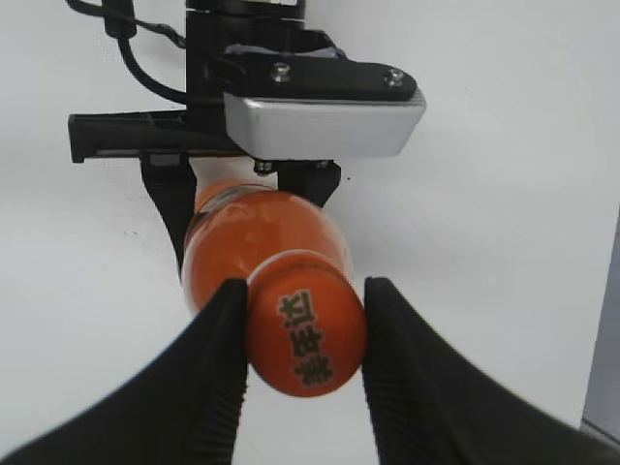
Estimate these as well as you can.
From the camera's viewpoint, the farther of the point at column 425, row 362 and the point at column 207, row 272 is the point at column 207, row 272.
The camera is separated from the point at column 604, row 127 by 408 mm.
Weighing the point at column 581, row 22 against the point at column 54, row 75 for camera distance, the nearer is the point at column 54, row 75.
